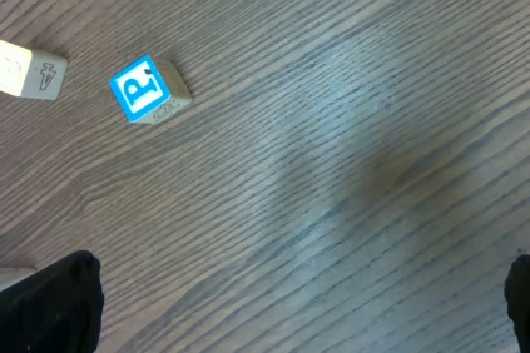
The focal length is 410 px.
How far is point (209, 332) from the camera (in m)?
0.258
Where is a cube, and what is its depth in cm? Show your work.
Location: (23, 71)
Edge pixels: (16, 96), (29, 49)
Apparent size = sqrt((29 - 16)^2 + (96 - 49)^2) = 49 px
True size ≈ 3.0 cm
Depth = focal length * true size / apparent size = 410 * 3.0 / 49 = 25.1 cm
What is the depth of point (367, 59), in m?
0.244
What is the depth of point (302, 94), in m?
0.250
